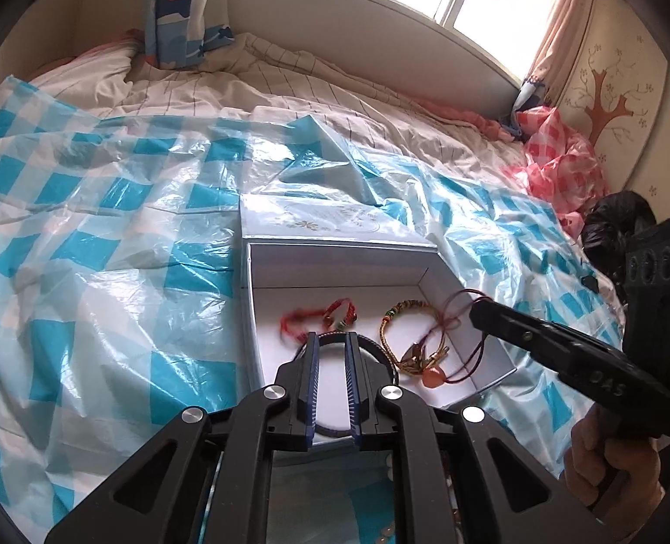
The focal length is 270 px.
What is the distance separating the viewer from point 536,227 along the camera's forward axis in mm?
518

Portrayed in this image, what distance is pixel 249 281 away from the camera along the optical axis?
0.516ft

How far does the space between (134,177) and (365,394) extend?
0.347 metres

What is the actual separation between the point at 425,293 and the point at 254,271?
0.167 metres

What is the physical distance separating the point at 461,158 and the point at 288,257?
0.714m

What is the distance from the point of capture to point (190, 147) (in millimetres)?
317

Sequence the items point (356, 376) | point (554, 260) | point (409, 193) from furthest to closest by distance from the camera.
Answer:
1. point (554, 260)
2. point (409, 193)
3. point (356, 376)

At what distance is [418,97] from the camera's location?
87.7 cm

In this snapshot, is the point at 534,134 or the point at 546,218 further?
the point at 534,134

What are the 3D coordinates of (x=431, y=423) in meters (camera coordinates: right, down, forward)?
(0.028, 0.043, 0.064)

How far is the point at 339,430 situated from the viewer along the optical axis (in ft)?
0.480

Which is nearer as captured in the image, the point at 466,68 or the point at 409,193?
the point at 409,193

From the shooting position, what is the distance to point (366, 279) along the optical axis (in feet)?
0.798

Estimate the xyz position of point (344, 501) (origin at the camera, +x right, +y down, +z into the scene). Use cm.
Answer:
(0.6, 13.8, 11.7)

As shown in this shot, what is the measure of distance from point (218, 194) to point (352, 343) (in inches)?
9.82

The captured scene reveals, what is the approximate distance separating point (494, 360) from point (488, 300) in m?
0.076

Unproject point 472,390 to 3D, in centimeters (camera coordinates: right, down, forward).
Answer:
(11.9, 10.2, 19.4)

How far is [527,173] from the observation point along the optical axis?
0.734m

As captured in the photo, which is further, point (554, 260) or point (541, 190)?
point (541, 190)

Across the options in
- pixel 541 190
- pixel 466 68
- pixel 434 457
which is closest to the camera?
pixel 434 457

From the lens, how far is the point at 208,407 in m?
0.125

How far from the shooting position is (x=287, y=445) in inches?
2.57

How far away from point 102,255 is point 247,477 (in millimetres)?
215
